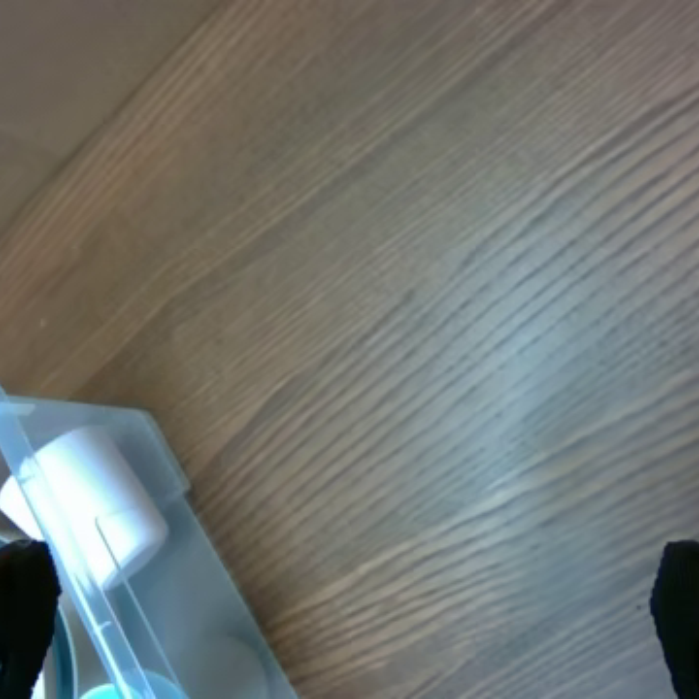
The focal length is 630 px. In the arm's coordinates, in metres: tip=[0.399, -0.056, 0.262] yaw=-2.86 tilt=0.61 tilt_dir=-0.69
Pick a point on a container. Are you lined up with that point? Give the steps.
Container: pixel (171, 628)
Where the gripper would land if lowered straight down: (528, 441)
Error right in the picture: about -0.191 m
Error up in the picture: about -0.108 m
Picture right, in the arm's axes = (cos(yaw), sin(yaw)) = (cos(-2.86), sin(-2.86)) = (-0.961, -0.278)
Picture up, in the arm's axes = (-sin(yaw), cos(yaw)) = (0.278, -0.961)
Move = error right * picture right + error up * picture up = -0.191 * (-0.961, -0.278) + (-0.108) * (0.278, -0.961) = (0.154, 0.157) m
New position = tip + move = (0.399, -0.056) + (0.154, 0.157) = (0.553, 0.101) m
Length of the move = sqrt(0.154^2 + 0.157^2) = 0.220 m
Lined up (within 0.02 m)? 0.220 >= 0.02, so no
